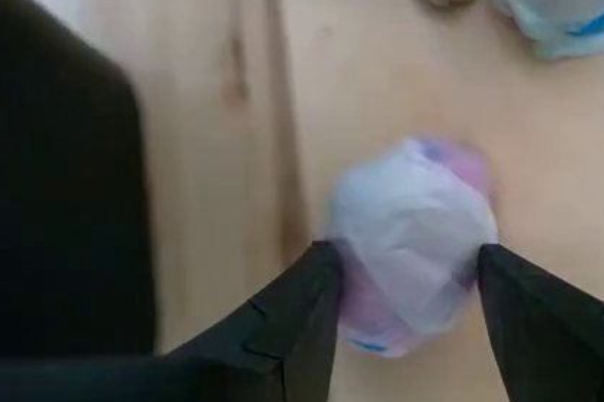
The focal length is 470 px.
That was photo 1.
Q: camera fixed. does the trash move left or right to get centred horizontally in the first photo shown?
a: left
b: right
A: a
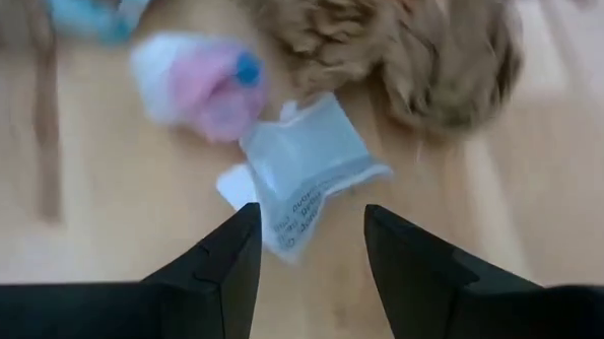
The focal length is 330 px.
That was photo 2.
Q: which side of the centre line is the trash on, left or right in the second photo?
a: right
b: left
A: b
